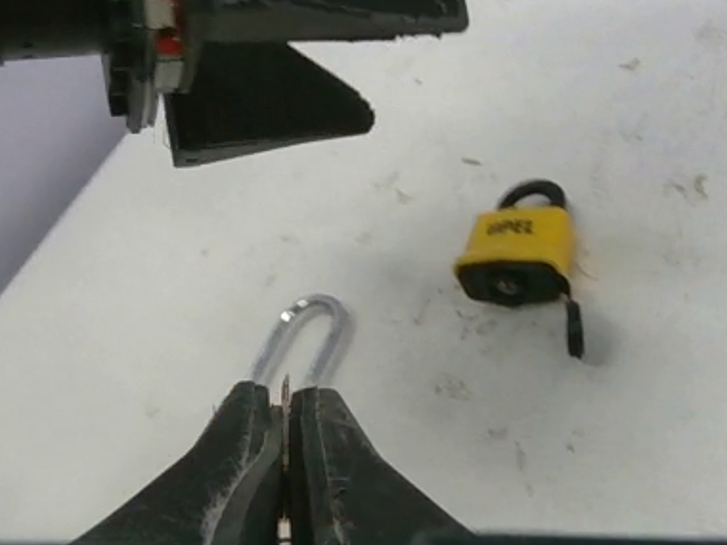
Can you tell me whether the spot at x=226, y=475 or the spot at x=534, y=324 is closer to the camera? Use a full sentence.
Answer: Comparing the spot at x=226, y=475 and the spot at x=534, y=324, the smaller distance from the camera belongs to the spot at x=226, y=475.
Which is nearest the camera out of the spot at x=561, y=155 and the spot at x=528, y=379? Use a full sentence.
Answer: Between the spot at x=561, y=155 and the spot at x=528, y=379, the one closer to the camera is the spot at x=528, y=379.
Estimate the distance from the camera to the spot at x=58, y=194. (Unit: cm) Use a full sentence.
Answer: Relative to the camera, the spot at x=58, y=194 sits at a depth of 75.1 cm.
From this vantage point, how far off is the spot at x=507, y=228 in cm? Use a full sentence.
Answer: Looking through the camera, the spot at x=507, y=228 is about 37.7 cm away.
